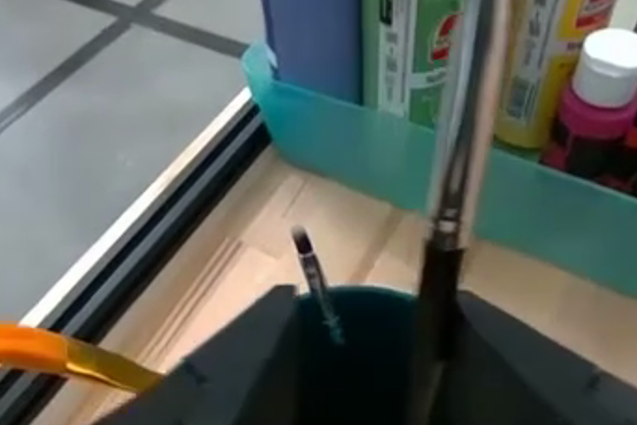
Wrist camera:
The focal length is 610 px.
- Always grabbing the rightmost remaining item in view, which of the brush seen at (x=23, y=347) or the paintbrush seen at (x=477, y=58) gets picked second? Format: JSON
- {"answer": "the brush"}
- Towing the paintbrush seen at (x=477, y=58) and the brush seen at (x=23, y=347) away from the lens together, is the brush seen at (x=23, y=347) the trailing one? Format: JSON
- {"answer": "no"}
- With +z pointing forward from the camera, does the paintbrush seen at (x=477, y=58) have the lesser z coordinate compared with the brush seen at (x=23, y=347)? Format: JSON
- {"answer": "yes"}
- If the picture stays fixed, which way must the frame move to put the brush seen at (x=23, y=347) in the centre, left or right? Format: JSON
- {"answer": "left"}
